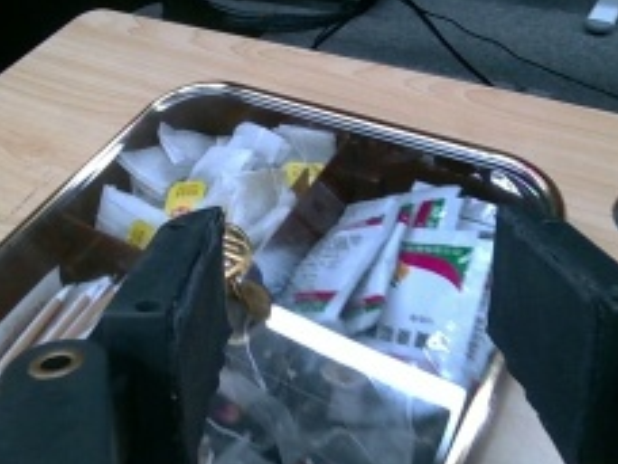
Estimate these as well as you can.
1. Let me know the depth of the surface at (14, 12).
121.3 cm
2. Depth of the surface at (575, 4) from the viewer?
161.6 cm
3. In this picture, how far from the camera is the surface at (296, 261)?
32.7 cm
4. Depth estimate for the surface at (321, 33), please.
169.9 cm
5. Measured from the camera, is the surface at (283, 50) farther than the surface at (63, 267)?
yes
